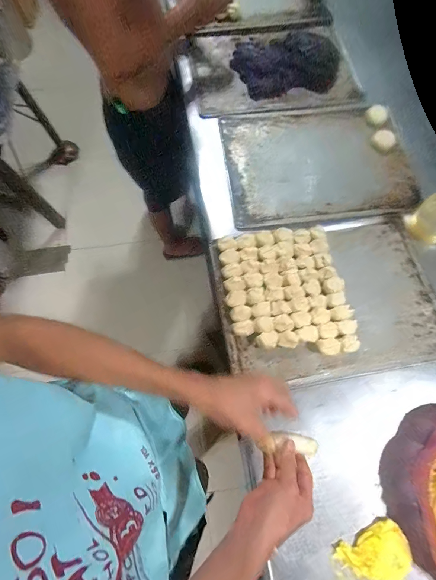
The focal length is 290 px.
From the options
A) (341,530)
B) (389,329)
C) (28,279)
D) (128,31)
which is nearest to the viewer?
(341,530)

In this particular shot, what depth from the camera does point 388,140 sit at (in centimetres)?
71.1

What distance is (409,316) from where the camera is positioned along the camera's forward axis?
59.2cm

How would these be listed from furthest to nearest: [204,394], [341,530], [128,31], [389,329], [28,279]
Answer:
[28,279], [128,31], [389,329], [341,530], [204,394]

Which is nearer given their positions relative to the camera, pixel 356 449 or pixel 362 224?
pixel 356 449

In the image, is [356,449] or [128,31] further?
[128,31]

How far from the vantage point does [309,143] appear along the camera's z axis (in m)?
0.705

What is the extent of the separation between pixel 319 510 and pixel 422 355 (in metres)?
0.348

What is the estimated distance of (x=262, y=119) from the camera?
0.746 m

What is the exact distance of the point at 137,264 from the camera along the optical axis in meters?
1.651

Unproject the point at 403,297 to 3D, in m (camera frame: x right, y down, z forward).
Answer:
(0.389, 0.015, 0.603)

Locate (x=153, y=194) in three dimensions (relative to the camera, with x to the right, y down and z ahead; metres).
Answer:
(-0.301, -0.447, 1.340)

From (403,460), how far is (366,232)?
1.515 ft

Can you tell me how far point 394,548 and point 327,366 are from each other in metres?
0.295

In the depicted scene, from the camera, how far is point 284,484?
367mm

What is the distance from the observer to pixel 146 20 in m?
0.662

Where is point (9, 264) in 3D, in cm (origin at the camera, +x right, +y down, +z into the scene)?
(-109.8, -13.2, 151.2)

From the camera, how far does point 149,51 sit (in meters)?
0.754

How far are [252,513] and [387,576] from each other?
1.019 feet

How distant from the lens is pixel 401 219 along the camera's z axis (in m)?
0.654

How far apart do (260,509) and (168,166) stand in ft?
3.919

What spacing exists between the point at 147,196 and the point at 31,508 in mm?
1300

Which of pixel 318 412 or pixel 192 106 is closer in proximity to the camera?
pixel 318 412
